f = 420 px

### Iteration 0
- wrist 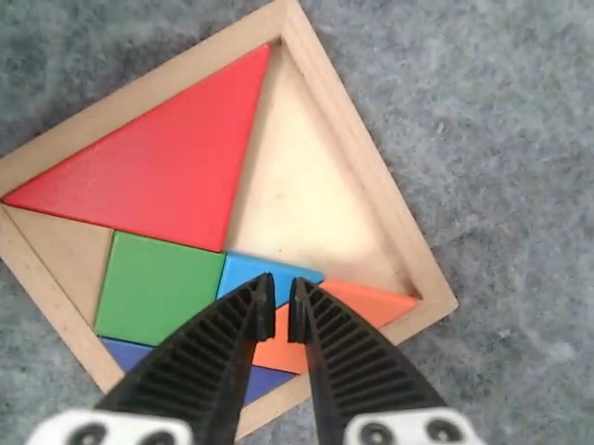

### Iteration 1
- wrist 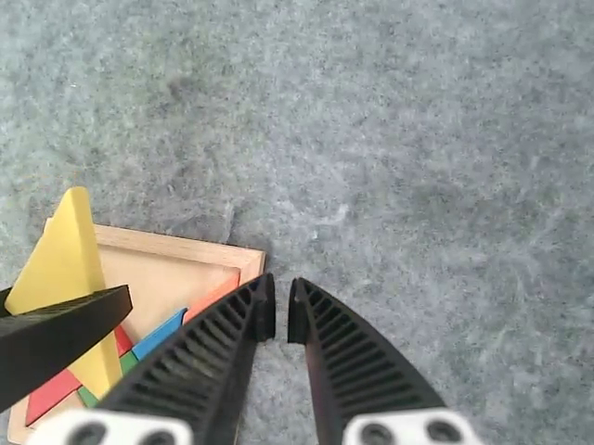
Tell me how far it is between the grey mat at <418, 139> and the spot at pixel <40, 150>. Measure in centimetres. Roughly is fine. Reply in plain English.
That's roughly 21 centimeters.
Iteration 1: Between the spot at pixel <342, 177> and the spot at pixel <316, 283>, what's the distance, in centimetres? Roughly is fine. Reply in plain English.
Estimated: 6 centimeters.
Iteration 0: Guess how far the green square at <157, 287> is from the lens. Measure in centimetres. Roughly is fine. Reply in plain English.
Roughly 14 centimeters.
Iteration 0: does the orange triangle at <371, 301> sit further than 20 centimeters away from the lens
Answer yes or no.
no
